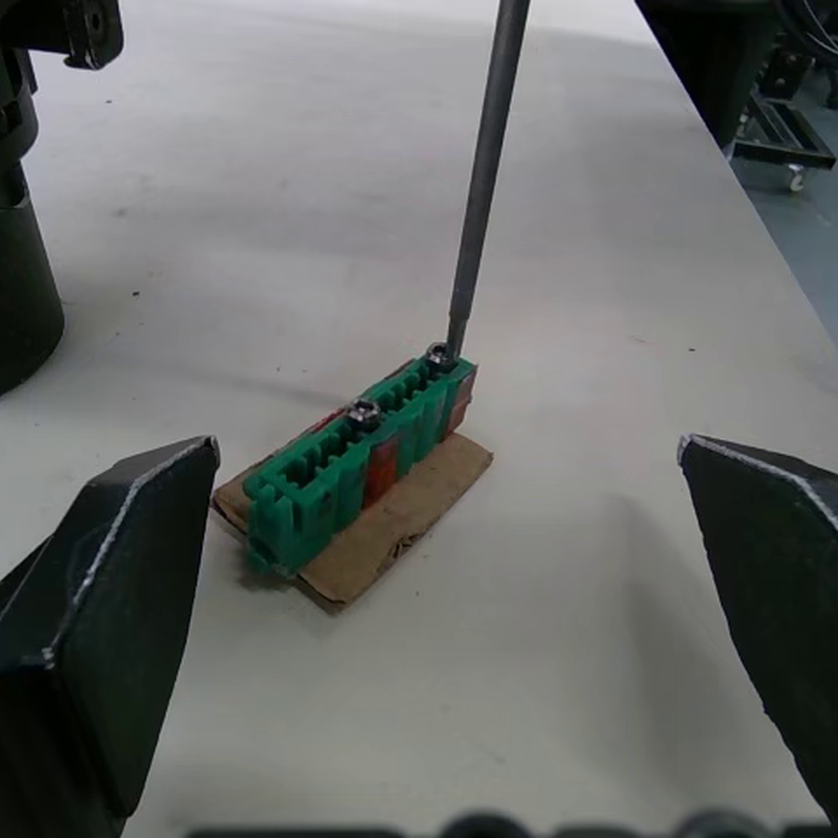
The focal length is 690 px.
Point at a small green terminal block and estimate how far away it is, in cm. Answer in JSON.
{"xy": [311, 489], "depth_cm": 9.6}
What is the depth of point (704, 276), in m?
0.17
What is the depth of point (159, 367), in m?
0.13
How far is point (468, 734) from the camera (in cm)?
8.7
